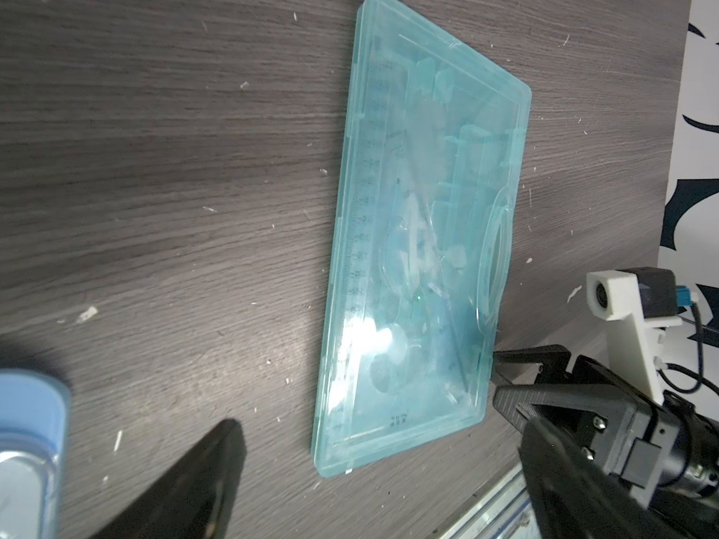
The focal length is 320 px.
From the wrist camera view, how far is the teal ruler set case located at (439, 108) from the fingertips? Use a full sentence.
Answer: Distance from the claw tips to the teal ruler set case located at (439, 108) is estimated at 19.6 centimetres.
